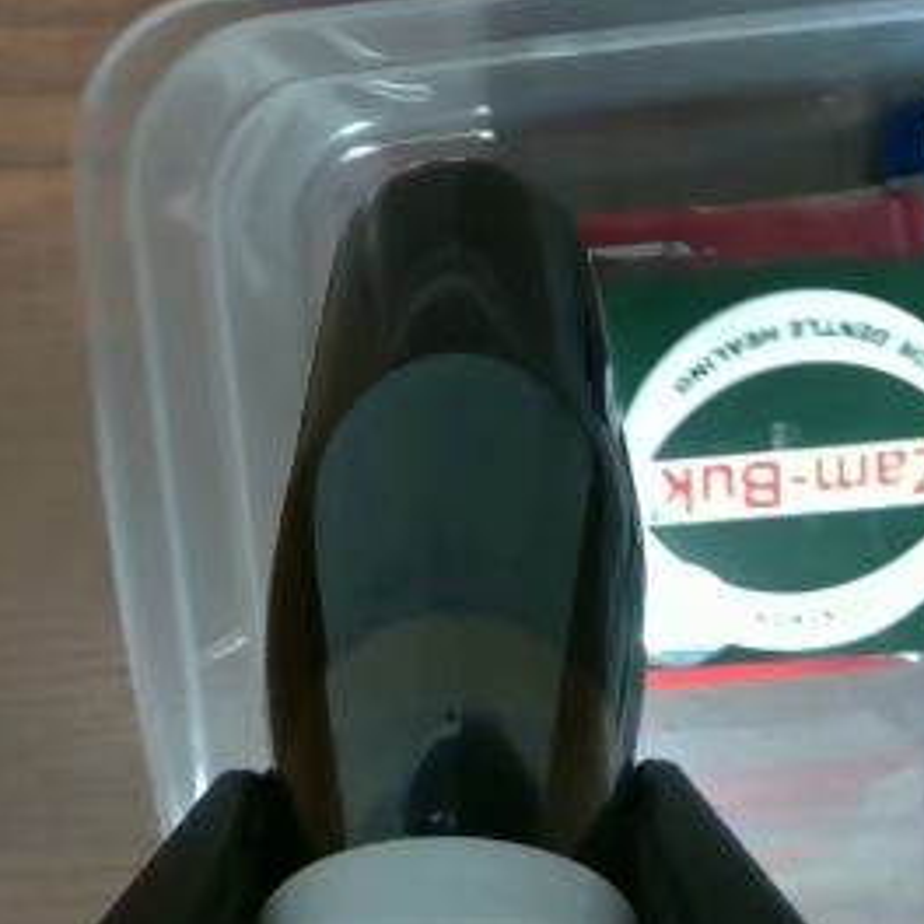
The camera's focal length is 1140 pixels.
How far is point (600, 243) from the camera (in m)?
0.187
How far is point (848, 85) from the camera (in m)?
0.220
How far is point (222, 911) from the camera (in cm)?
7.6
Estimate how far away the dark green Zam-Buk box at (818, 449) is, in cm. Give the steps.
Actual size: about 5.9 cm
Opposite edges: (809, 265), (829, 653)
Size in pixels = sqrt((829 - 809)^2 + (653 - 265)^2) = 389 px
Distance = focal length * actual size / size in pixels = 1140 * 5.9 / 389 = 17.3 cm
